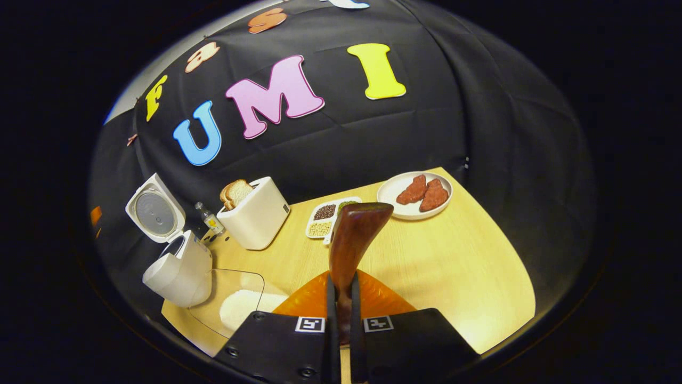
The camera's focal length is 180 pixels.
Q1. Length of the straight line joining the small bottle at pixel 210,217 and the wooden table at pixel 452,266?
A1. 83.0 cm

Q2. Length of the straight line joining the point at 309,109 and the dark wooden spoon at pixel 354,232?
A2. 59.9 cm

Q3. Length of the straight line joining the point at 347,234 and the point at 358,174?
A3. 60.1 cm

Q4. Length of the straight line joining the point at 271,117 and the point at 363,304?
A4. 68.7 cm

